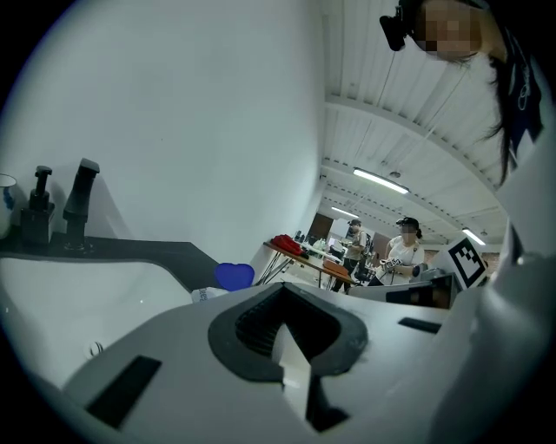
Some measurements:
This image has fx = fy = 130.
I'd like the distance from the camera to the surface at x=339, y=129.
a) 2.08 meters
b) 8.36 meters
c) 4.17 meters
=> a
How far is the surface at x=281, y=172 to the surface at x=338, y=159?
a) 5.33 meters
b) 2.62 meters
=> b
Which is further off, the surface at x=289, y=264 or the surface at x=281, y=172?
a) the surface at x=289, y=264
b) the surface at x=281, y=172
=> a
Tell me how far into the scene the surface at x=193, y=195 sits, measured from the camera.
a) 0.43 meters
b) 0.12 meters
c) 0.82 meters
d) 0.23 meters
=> a
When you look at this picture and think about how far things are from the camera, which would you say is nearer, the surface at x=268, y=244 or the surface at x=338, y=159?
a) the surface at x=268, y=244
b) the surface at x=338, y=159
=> a
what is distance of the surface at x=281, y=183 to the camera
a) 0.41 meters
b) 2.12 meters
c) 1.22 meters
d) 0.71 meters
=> c
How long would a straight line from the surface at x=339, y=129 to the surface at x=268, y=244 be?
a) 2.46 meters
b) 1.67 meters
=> a
